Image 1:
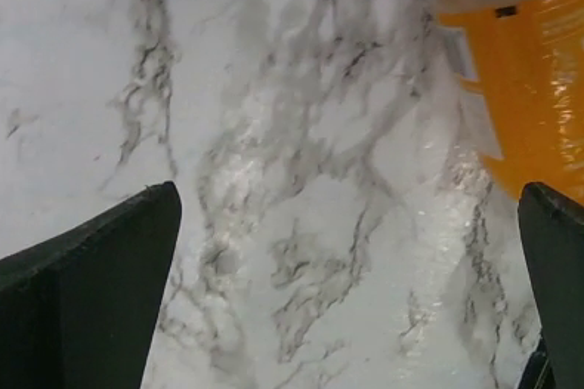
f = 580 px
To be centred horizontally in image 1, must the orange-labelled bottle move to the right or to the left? Left
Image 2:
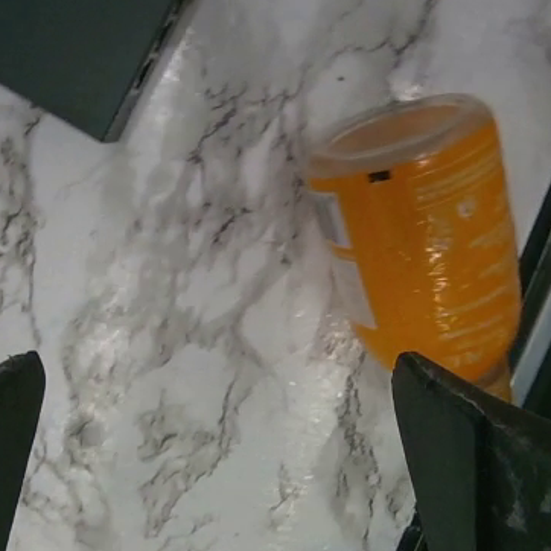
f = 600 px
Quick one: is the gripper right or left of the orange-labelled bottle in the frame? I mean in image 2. Left
